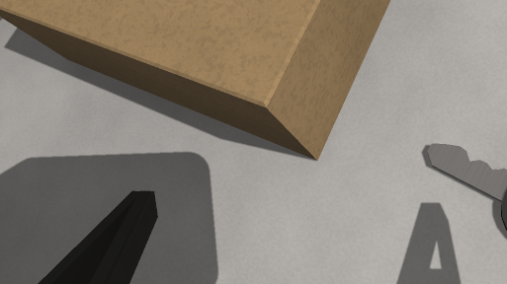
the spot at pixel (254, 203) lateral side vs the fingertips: left
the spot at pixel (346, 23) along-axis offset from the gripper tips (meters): 0.058
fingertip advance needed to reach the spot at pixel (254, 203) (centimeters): 4.6
